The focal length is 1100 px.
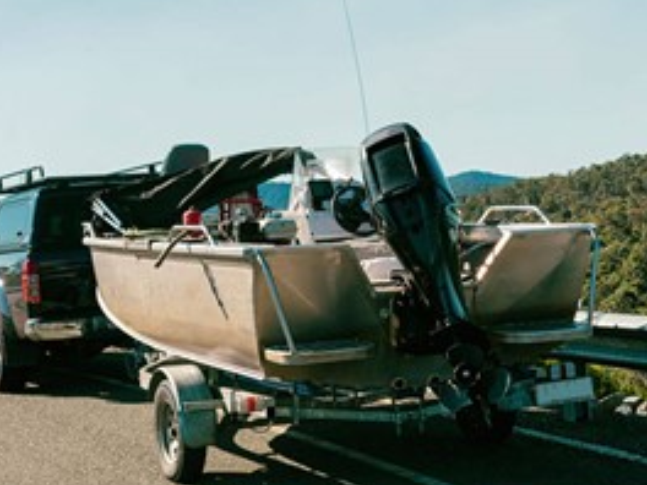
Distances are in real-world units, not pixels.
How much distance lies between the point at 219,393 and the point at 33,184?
5.68 m

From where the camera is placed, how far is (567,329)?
7.59 meters

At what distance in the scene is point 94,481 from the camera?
7.75 m

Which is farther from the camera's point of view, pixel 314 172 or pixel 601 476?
pixel 314 172

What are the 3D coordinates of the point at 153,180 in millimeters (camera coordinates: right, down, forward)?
(-1795, -658, 11484)

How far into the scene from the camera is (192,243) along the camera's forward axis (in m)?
7.92

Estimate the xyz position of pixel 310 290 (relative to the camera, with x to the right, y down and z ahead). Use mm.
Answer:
(-89, 305, 6981)

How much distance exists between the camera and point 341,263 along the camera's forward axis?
7.00 m

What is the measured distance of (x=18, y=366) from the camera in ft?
40.1

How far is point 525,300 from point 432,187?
3.99 ft

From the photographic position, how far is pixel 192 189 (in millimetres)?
10725

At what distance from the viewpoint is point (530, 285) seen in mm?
7672

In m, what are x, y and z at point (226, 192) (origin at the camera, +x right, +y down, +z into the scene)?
(-0.93, -0.48, 10.47)

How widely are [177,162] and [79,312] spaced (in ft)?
6.59

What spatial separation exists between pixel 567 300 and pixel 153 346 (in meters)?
3.43

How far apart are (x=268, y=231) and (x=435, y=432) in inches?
92.7

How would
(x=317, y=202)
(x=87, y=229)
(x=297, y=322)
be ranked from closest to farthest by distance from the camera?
(x=297, y=322), (x=317, y=202), (x=87, y=229)

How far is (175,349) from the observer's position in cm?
858

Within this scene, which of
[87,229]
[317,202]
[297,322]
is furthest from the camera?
[87,229]

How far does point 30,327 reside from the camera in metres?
11.7

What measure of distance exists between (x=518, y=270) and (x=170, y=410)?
104 inches

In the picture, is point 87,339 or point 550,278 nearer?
point 550,278

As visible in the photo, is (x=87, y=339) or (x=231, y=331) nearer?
(x=231, y=331)
